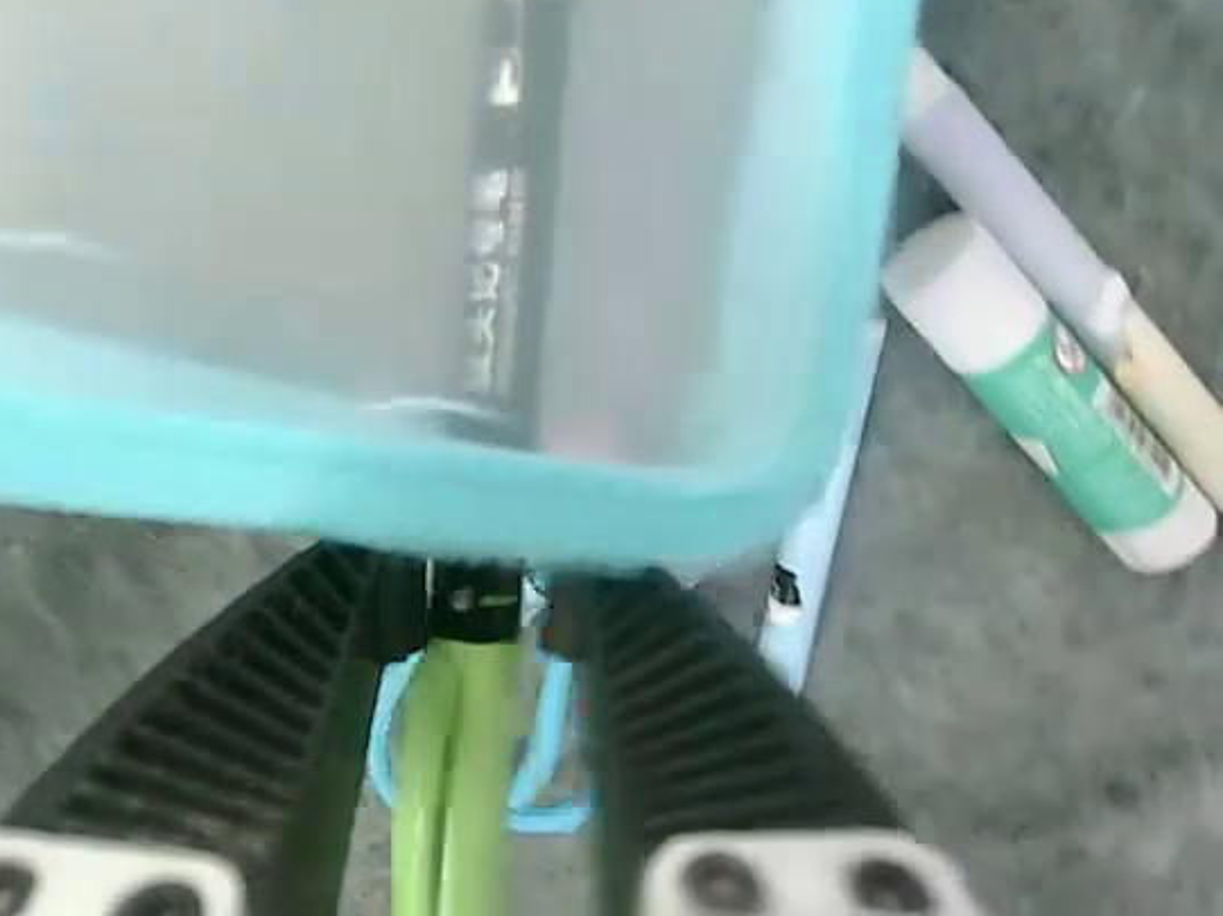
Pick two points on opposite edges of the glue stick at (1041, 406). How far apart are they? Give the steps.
Physical size ≈ 2.0 cm
Opposite edges: (1009, 434), (1092, 364)
Apparent size = sqrt((1092 - 1009)^2 + (434 - 364)^2) = 109 px
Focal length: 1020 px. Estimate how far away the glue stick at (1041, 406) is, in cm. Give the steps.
Distance = focal length * physical size / apparent size = 1020 * 2.0 / 109 = 18.7 cm
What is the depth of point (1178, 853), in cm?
24.7
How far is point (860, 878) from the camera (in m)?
0.077
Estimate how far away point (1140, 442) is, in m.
0.197
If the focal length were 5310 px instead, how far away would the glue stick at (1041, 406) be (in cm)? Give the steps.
Distance = focal length * physical size / apparent size = 5310 * 2.0 / 109 = 97.4 cm
